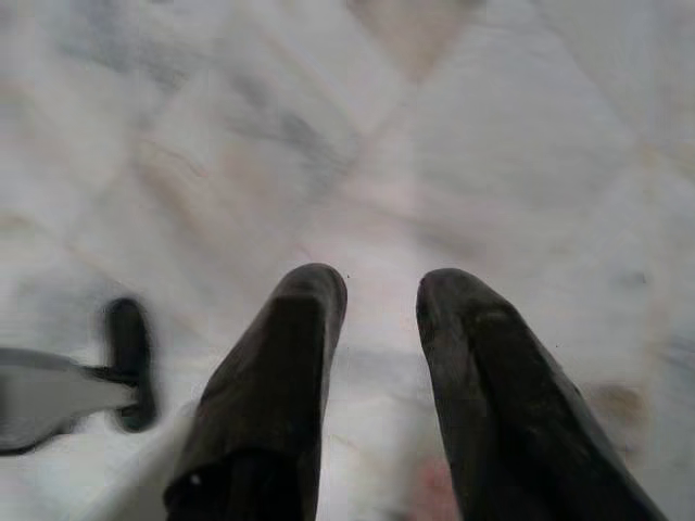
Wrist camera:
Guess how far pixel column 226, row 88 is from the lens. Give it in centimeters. 60
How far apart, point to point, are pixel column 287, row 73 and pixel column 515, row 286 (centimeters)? 43
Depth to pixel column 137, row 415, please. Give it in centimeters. 60
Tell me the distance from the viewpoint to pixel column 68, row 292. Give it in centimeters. 61
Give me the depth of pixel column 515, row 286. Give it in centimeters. 58
